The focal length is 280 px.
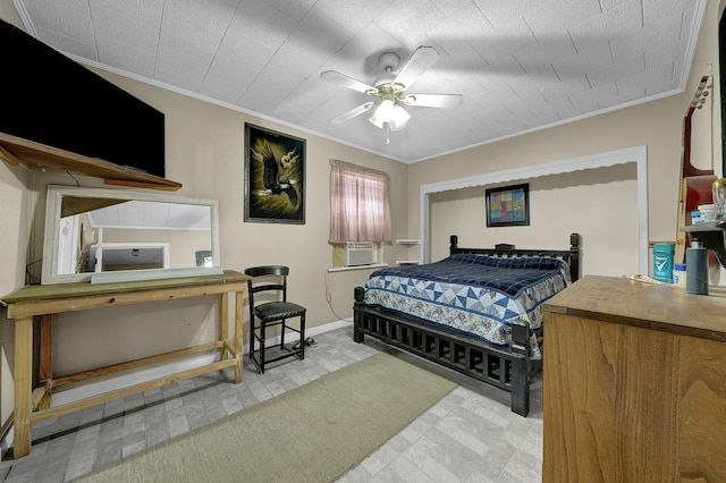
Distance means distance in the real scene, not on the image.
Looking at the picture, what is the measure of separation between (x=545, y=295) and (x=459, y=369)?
1044mm

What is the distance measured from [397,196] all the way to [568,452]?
4.16 metres

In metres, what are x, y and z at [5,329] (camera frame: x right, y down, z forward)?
(-2.14, 0.53, 1.66)

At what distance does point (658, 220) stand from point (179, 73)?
457 centimetres

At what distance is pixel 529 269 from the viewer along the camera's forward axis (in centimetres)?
331

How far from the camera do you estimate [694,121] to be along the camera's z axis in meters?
2.05

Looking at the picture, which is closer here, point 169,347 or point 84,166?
point 84,166

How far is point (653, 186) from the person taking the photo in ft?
8.86

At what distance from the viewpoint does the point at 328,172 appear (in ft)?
12.3

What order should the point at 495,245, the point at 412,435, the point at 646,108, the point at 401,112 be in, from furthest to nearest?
the point at 495,245 > the point at 646,108 > the point at 401,112 > the point at 412,435

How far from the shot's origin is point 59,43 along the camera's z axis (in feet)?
6.49

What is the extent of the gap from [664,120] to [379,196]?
10.4 feet

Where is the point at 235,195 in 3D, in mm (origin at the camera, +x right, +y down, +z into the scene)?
(-1354, -488, 2936)

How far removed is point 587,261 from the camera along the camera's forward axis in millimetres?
3416

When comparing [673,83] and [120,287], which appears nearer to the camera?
[120,287]

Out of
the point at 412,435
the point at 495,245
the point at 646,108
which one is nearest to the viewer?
the point at 412,435

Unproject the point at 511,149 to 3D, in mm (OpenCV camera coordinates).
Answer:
(1983, -1238, 3705)

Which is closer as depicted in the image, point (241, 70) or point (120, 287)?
point (120, 287)

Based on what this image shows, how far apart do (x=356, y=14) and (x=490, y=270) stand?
9.16ft

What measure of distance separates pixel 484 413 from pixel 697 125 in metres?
2.57

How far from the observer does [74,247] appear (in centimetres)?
207

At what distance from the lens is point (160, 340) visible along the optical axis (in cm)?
248

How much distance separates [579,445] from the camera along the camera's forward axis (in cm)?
81
